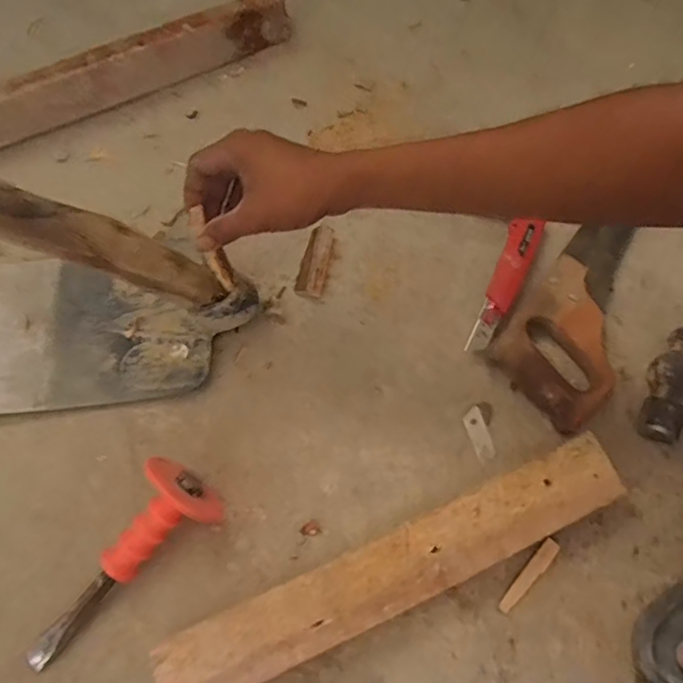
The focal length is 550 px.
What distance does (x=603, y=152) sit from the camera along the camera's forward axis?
1.058 feet

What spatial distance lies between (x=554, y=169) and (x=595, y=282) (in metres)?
0.270

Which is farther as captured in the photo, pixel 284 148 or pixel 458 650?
pixel 458 650

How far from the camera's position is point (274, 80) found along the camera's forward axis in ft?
2.178

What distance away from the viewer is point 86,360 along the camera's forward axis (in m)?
0.552

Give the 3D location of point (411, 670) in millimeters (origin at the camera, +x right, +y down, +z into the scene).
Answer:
(58, 274, 459)

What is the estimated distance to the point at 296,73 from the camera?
2.191ft

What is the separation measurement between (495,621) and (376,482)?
151 mm

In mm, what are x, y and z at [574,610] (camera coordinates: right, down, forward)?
(197, 227, 466)

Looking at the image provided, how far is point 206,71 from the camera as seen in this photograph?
666mm

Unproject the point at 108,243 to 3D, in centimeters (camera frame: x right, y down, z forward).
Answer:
(-17.3, -7.3, 40.9)

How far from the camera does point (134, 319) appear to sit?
0.564 meters

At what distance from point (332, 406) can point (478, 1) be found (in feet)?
1.783

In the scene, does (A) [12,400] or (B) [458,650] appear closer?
(B) [458,650]

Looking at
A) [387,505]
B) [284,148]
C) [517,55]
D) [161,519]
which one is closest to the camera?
[284,148]

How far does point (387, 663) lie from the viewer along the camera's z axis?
0.462 meters

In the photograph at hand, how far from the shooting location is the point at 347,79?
0.665m

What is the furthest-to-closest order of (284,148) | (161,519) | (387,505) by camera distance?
(387,505)
(161,519)
(284,148)

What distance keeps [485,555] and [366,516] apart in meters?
0.110

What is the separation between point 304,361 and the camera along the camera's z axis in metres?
0.552

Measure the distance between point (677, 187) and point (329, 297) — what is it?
13.23 inches

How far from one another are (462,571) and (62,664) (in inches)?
13.71

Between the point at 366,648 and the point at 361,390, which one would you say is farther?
the point at 361,390
